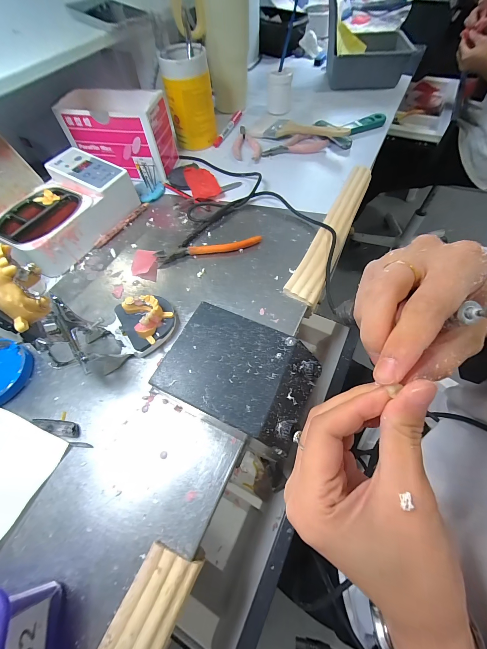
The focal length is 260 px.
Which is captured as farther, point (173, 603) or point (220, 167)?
point (220, 167)

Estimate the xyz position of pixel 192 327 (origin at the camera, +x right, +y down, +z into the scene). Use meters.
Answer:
(-0.043, 0.003, 0.216)

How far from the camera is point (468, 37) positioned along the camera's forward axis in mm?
747

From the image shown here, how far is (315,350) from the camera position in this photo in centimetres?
47.4

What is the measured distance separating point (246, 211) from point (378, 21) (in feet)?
3.58

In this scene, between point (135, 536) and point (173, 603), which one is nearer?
point (173, 603)

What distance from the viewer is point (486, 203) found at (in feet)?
5.35

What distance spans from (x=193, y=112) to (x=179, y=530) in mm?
598

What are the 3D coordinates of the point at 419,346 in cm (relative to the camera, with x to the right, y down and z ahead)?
(8.7, 1.1, 12.8)

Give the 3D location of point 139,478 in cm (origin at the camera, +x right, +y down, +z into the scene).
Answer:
(-9.5, 14.1, 23.6)

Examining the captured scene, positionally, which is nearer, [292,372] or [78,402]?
[292,372]

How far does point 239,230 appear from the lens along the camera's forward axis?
401 mm

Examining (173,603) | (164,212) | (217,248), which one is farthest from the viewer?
(164,212)

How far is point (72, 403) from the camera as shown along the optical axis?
27.3 cm

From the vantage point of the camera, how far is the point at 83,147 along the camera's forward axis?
1.412 feet

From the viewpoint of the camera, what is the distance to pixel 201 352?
0.20 meters

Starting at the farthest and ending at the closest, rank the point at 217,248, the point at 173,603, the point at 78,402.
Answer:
1. the point at 217,248
2. the point at 78,402
3. the point at 173,603

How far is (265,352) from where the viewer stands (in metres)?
0.20

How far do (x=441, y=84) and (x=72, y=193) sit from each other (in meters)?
1.26

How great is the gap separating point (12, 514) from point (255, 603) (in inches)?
9.52

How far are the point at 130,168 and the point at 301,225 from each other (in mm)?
314

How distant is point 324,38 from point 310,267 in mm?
918

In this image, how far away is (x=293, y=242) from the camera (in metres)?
0.38
